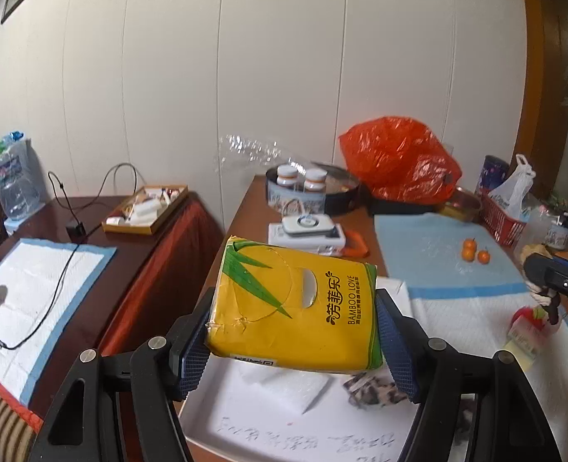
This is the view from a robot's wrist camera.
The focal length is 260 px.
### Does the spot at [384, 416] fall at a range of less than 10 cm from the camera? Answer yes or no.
no

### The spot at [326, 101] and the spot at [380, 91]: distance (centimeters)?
Roughly 18 cm in a straight line.

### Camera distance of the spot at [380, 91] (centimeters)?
It's about 68 cm away.

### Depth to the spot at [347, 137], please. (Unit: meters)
0.71 m.

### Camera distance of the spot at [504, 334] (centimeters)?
30 cm or so.

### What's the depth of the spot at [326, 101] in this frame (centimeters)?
Around 72 cm.

